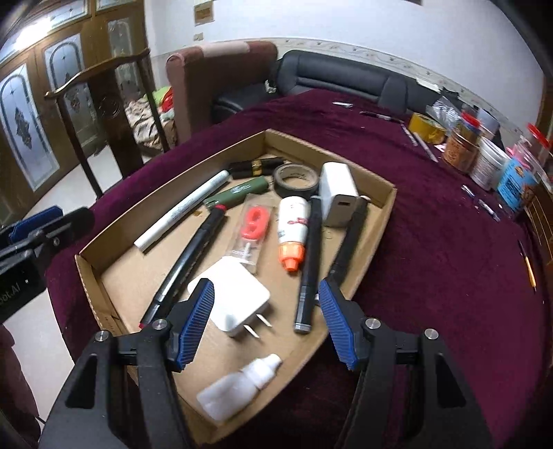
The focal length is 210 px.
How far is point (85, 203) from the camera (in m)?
1.290
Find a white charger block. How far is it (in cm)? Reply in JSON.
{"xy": [336, 193], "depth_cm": 18.7}
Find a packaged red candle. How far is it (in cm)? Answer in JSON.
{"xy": [253, 225], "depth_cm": 20.6}
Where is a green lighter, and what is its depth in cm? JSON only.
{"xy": [238, 193], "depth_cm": 23.4}
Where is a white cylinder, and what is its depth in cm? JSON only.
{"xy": [183, 212], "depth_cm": 22.0}
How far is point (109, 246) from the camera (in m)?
0.177
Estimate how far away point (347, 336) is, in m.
0.068
